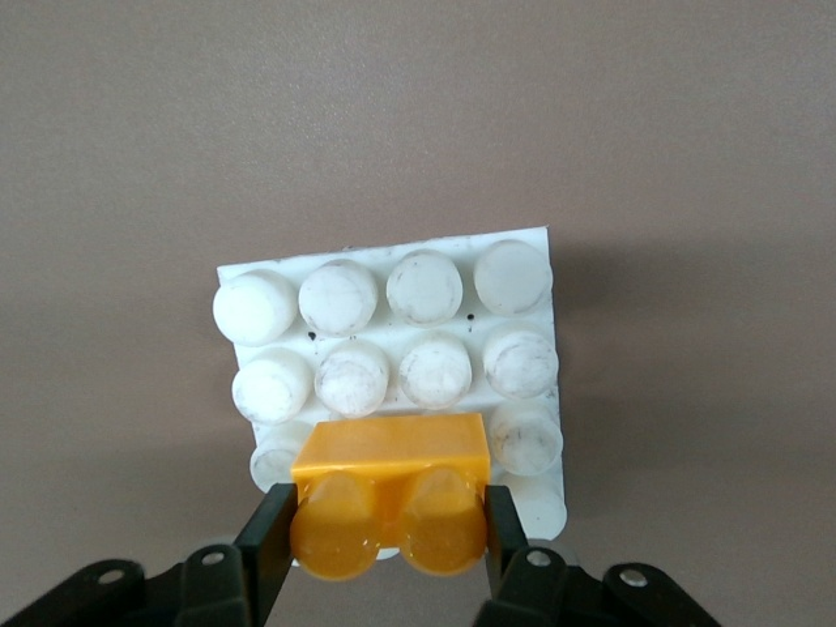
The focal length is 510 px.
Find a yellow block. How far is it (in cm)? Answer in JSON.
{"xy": [399, 482], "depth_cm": 15.7}
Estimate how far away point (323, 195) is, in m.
0.20
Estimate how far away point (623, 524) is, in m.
0.23
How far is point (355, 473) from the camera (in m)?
0.16
